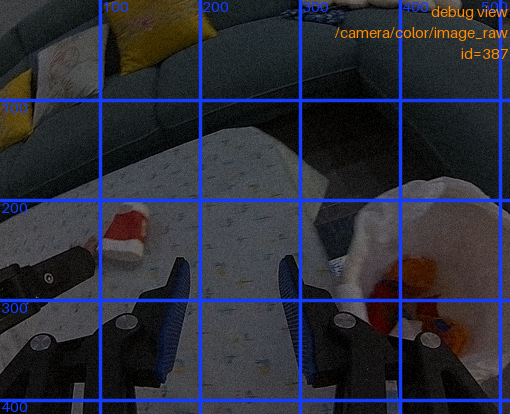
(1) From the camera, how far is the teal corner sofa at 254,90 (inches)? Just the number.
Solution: 33.7
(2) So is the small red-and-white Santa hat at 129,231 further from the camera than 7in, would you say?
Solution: Yes
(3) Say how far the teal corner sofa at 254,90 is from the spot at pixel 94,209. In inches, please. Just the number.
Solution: 23.4
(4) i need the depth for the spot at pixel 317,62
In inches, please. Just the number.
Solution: 33.1
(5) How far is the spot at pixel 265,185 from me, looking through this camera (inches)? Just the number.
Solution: 17.3
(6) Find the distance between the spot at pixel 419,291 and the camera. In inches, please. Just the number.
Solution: 17.0
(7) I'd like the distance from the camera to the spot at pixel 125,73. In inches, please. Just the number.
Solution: 41.9
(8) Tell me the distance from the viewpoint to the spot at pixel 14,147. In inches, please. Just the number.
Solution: 38.6
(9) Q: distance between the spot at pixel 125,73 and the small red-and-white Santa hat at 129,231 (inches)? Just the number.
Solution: 38.0
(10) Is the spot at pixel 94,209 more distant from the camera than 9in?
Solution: Yes
